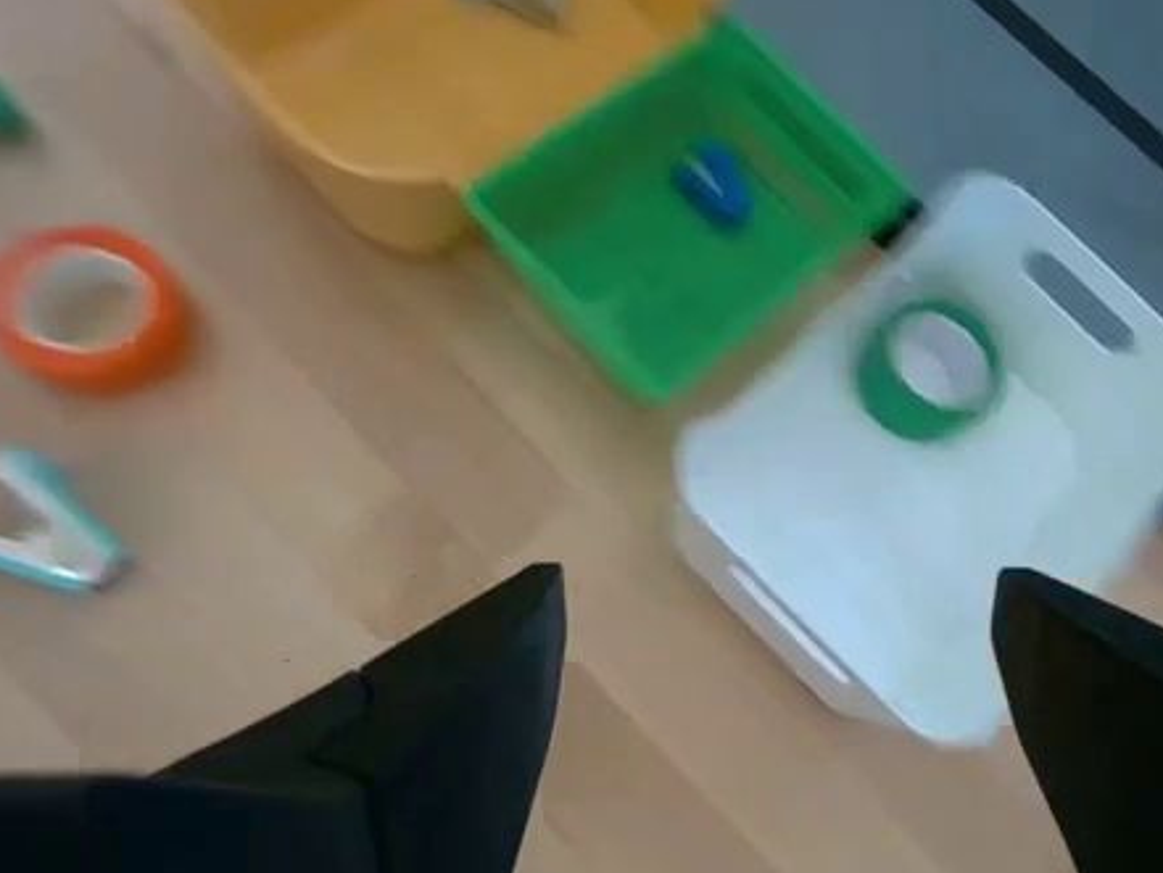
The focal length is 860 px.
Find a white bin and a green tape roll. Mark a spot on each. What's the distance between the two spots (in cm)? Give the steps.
White bin: pixel (855, 528), depth: about 37.0 cm
Green tape roll: pixel (926, 373), depth: about 37.9 cm
Offset across the image: about 7.6 cm
Depth offset = 37.9 - 37.0 = 0.9 cm
Straight-line distance = sqrt(offset across the image^2 + depth offset^2) = sqrt(7.6^2 + 0.9^2) = 7.7 cm
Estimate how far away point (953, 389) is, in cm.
38.2
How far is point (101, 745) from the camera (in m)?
0.293
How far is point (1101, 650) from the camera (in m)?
0.082
